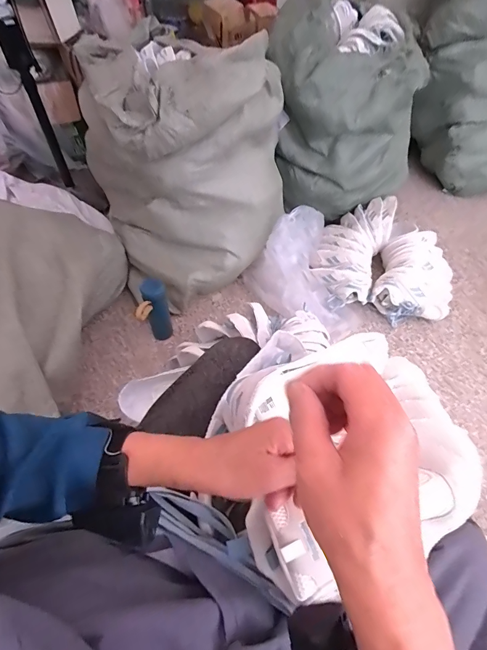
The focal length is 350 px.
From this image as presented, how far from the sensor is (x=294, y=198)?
125.1 centimetres

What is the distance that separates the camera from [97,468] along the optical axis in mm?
280

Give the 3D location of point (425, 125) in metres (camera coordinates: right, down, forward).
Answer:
(0.798, -0.874, 1.523)

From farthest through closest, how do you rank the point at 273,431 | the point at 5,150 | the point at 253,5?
the point at 5,150 > the point at 253,5 > the point at 273,431

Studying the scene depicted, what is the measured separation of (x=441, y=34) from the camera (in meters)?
1.309

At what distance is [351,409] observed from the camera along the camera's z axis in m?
0.193

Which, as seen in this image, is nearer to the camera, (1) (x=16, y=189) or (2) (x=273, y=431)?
(2) (x=273, y=431)

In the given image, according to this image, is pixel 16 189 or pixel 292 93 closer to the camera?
pixel 292 93

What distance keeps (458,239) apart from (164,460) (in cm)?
152.2

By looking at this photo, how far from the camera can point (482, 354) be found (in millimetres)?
1084

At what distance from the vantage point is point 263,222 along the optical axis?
1061 millimetres

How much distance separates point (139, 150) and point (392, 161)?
839 millimetres

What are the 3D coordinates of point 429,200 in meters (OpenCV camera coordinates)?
(0.837, -0.557, 1.559)

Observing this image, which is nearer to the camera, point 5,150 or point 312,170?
point 312,170

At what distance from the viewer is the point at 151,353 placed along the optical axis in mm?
1052

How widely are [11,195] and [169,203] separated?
965mm

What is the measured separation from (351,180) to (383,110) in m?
0.208

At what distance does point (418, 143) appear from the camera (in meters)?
1.610

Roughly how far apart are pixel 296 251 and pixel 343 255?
152 mm

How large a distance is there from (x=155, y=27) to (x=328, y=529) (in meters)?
1.283

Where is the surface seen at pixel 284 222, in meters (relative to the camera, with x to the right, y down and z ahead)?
(0.127, -0.318, 1.078)

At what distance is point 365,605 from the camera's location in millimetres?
156

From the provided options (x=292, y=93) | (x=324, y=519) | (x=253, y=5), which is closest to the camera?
(x=324, y=519)
